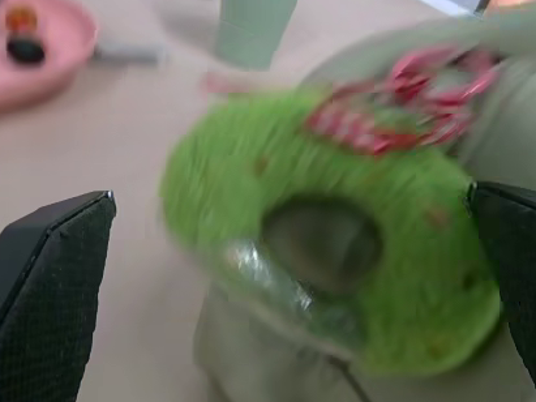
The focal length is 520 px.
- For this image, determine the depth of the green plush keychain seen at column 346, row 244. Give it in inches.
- 4.5 inches.
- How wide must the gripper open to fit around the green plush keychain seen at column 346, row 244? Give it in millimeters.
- 57 millimeters.
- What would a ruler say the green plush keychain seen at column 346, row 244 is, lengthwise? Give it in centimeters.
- 8.0 centimeters.
